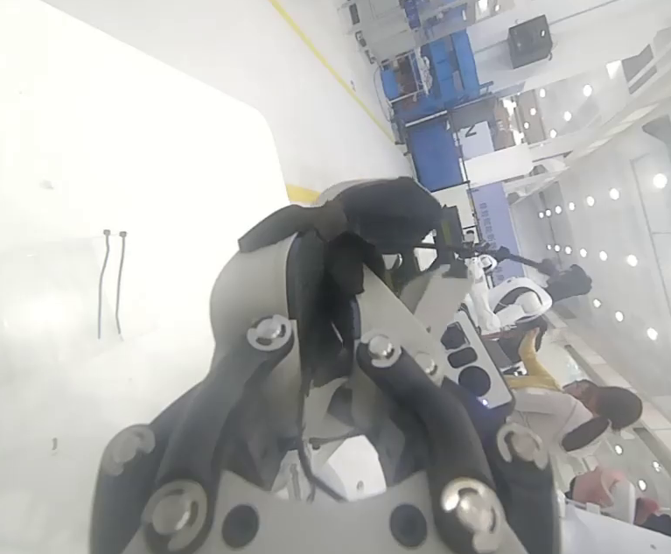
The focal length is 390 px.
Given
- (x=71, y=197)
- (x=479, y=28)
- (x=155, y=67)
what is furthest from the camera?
(x=479, y=28)

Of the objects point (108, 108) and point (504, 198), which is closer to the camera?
point (108, 108)

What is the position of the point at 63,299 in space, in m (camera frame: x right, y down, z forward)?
(-0.228, 0.017, 0.329)

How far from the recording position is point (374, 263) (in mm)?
128

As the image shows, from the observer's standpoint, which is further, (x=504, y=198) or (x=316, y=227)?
(x=504, y=198)

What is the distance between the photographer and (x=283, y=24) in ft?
9.17

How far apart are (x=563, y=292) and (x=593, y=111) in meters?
5.05

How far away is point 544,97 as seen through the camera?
6264mm

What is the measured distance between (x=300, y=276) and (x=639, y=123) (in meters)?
7.44

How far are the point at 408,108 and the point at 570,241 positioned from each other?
3759 millimetres

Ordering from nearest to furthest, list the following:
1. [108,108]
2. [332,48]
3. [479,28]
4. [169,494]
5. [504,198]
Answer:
[169,494] → [108,108] → [332,48] → [479,28] → [504,198]

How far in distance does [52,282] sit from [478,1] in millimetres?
6367

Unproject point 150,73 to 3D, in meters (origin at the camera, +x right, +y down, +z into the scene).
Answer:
(-0.235, -0.260, 0.477)

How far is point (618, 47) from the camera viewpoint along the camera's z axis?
465.7cm

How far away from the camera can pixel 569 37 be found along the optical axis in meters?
4.71

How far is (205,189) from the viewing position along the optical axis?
1.756 ft

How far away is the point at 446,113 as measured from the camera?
18.938 ft

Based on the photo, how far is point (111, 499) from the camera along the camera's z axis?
2.67 inches

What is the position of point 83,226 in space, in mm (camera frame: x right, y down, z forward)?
(-233, -49, 357)

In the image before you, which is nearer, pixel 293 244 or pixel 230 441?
pixel 230 441

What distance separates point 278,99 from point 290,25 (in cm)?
92.3

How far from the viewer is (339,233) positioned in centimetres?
12.8

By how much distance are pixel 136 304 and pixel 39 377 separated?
0.11 meters
